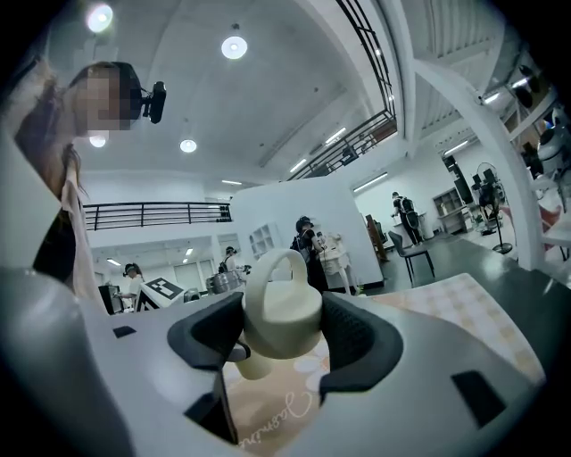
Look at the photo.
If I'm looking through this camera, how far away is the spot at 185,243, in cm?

approx. 387.1 cm

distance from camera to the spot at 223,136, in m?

approx. 4.346 m

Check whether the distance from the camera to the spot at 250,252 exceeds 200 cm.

yes

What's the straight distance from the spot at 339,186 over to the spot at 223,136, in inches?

approx. 187.0 in

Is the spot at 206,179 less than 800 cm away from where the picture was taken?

yes

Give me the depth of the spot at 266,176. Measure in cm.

approx. 778.5 cm

